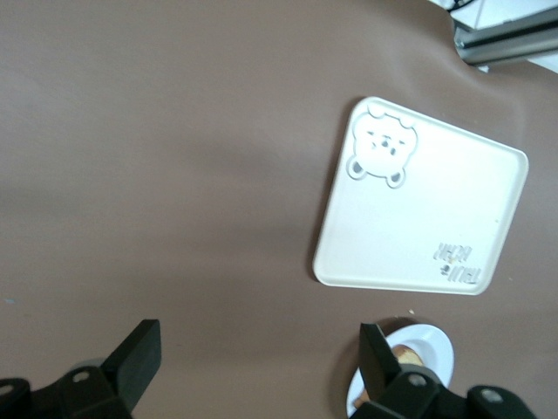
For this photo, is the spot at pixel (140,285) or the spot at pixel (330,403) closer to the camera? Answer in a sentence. Of the spot at pixel (140,285) and the spot at pixel (330,403), the lower depth value goes to the spot at pixel (140,285).
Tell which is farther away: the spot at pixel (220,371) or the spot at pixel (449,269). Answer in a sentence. Comparing the spot at pixel (449,269) and the spot at pixel (220,371), the more distant object is the spot at pixel (449,269).
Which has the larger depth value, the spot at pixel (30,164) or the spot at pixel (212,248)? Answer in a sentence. Seen from the camera, of the spot at pixel (30,164) and the spot at pixel (212,248) the further one is the spot at pixel (212,248).
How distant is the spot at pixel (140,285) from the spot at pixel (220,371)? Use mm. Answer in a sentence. Taking depth into account, the spot at pixel (220,371) and the spot at pixel (140,285) are 169 mm apart.
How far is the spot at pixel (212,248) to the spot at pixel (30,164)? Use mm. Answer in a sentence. A straight line from the spot at pixel (212,248) to the spot at pixel (30,164) would be 206 mm long.
